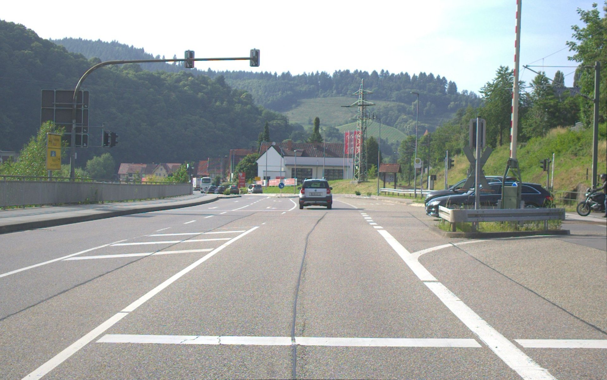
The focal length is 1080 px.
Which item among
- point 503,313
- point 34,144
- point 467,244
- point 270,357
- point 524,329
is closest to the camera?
point 270,357

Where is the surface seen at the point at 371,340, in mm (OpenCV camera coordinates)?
(646, 1416, 10043)

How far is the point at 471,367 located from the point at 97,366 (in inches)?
116

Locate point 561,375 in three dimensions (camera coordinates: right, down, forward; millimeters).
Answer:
(1975, 1427, 8225)

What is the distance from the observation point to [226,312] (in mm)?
11926

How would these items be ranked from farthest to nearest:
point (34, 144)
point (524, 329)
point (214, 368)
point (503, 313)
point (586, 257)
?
point (34, 144), point (586, 257), point (503, 313), point (524, 329), point (214, 368)

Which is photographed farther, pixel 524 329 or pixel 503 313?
pixel 503 313

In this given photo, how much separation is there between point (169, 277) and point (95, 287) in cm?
156

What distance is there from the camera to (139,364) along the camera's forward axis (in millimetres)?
8571

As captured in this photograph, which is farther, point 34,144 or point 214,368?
point 34,144

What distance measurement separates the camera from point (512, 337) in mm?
10257

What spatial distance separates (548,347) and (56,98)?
42.4m

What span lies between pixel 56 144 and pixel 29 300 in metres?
31.9

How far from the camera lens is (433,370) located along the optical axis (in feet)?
27.9

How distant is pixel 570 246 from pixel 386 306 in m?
12.3

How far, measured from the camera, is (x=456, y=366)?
8.68m

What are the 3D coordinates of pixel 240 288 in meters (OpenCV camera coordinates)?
(-0.81, 1.36, 14.46)

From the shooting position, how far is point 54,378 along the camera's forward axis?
8.01 m

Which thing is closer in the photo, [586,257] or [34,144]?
[586,257]

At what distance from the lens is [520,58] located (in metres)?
29.5

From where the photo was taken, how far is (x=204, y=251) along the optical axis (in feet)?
69.5

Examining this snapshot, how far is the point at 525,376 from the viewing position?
27.2 ft

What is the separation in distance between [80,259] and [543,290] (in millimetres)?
8425
